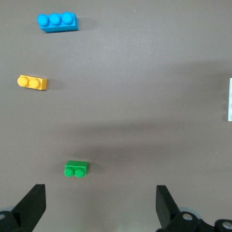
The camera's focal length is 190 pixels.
Measured along its longest side, the green two-stud brick at (x=76, y=169) is about 6.8 centimetres.
The width across the green two-stud brick at (x=76, y=169) works out to 4.7 centimetres.
The width across the yellow block at (x=32, y=82) works out to 3.4 centimetres.
Measured from the camera, the green two-stud brick at (x=76, y=169) is 55.5 centimetres away.
The distance separating the blue three-stud brick at (x=57, y=22) and the green two-stud brick at (x=76, y=169) is roughly 40.5 centimetres.
The camera sees the blue three-stud brick at (x=57, y=22) at a depth of 46.9 centimetres.
